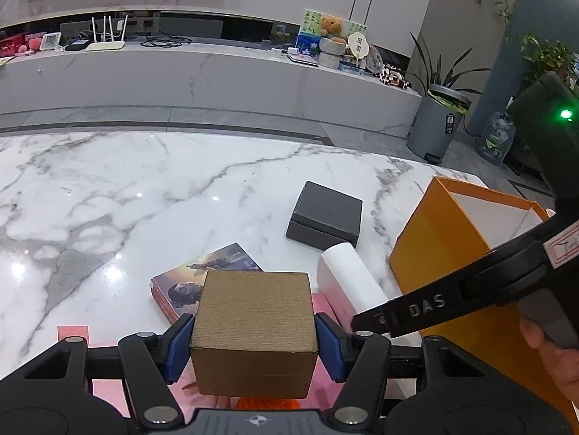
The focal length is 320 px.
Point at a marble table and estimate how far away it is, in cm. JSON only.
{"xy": [83, 196], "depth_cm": 33.5}
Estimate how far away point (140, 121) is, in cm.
136.9
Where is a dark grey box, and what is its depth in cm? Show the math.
Pixel: (325, 216)
Opposite edges: (294, 208), (359, 232)
Size in the image = √((359 - 294)² + (232 - 208)²) = 69 px
Actual size ≈ 7.2 cm
Depth = focal length · actual size / size in the image = 320 · 7.2 / 69 = 33.4 cm
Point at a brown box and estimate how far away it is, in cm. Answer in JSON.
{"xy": [254, 326], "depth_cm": 12.7}
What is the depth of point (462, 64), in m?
1.603
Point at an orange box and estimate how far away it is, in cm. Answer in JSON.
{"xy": [443, 257], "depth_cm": 25.6}
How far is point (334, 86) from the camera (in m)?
1.543
